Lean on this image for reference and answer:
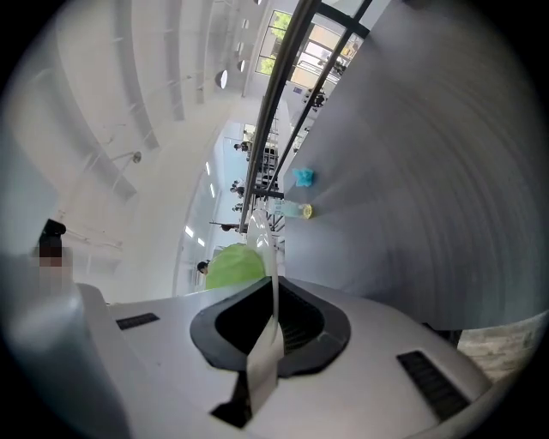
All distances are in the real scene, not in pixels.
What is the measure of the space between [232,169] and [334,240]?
5.273 m

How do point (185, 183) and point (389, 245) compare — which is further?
point (185, 183)

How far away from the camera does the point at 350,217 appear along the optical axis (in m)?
0.296

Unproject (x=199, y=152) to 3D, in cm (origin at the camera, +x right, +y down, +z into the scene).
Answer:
(-205.3, -174.4, 304.3)

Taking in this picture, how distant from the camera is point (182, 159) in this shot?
107.57 inches

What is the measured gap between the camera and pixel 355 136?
291 millimetres

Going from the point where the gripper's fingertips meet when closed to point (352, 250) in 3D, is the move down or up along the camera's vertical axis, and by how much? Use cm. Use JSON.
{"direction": "down", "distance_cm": 2.9}

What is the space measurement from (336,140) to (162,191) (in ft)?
10.881

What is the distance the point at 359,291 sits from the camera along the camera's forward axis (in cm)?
22.5

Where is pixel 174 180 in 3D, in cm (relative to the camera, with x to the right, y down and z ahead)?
(-233.9, -82.9, 253.5)

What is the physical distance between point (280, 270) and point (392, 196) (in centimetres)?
271.0

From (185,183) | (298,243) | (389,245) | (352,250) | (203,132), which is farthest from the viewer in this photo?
(203,132)

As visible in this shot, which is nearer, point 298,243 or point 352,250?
point 352,250

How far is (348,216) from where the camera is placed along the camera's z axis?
0.302 meters

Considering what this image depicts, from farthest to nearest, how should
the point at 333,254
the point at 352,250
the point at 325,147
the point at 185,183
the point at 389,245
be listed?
1. the point at 185,183
2. the point at 325,147
3. the point at 333,254
4. the point at 352,250
5. the point at 389,245

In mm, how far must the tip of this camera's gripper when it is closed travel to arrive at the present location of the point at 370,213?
259

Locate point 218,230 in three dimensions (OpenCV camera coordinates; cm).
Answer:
(-215.2, 54.9, 470.7)

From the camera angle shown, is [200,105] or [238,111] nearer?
[200,105]

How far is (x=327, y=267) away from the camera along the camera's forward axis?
1.142 ft

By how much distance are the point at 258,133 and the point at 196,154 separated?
10.745 ft

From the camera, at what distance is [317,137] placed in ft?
1.606

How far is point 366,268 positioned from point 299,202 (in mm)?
410

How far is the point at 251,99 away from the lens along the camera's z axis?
3.983m

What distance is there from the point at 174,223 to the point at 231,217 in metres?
2.460

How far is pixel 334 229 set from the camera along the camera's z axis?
34.5cm

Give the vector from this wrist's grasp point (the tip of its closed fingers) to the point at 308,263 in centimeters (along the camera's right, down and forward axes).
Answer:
(13.0, 12.2, 34.1)

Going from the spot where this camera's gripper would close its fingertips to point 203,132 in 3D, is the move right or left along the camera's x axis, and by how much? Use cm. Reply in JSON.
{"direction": "left", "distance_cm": 212.0}
